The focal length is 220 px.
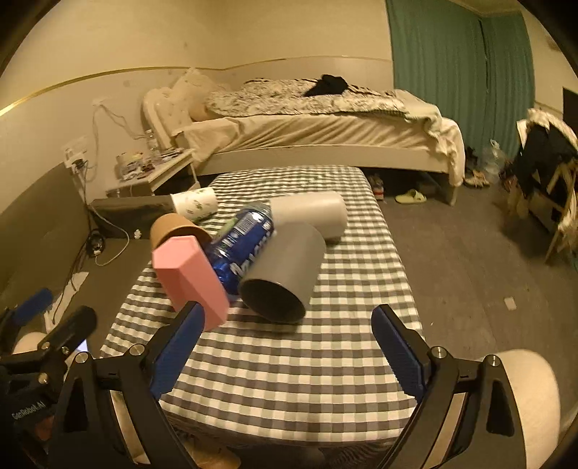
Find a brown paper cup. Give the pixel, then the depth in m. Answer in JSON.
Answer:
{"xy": [173, 229], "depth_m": 0.242}

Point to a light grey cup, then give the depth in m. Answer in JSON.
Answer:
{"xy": [314, 213], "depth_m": 0.289}

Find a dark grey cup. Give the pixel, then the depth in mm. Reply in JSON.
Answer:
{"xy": [284, 271], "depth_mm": 200}

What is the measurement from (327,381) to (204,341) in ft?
0.443

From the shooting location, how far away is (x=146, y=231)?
75.9cm

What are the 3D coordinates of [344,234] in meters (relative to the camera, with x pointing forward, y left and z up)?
(0.338, -0.086, 0.012)

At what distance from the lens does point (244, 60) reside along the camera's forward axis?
201.5 centimetres

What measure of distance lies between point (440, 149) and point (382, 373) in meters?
1.425

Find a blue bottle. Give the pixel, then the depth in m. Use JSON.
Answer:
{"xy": [246, 245], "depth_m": 0.249}

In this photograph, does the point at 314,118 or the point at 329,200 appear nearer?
the point at 329,200

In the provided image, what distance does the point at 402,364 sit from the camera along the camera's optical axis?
2.85 inches

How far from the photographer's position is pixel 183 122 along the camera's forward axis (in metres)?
1.386

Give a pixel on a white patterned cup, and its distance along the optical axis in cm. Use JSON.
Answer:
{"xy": [195, 204], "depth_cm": 37.2}

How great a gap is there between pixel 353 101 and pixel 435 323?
1.219 meters

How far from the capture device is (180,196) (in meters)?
0.362

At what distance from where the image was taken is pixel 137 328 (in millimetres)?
223

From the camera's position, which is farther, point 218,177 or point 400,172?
point 400,172

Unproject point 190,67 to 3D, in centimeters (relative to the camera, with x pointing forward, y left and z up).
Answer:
(148.7, 94.1, 167.9)

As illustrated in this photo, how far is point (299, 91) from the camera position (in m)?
1.534

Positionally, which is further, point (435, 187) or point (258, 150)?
point (435, 187)

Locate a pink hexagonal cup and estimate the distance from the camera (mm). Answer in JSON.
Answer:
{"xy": [192, 281], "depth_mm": 188}

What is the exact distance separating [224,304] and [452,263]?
43.95 inches

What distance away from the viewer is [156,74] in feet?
3.634
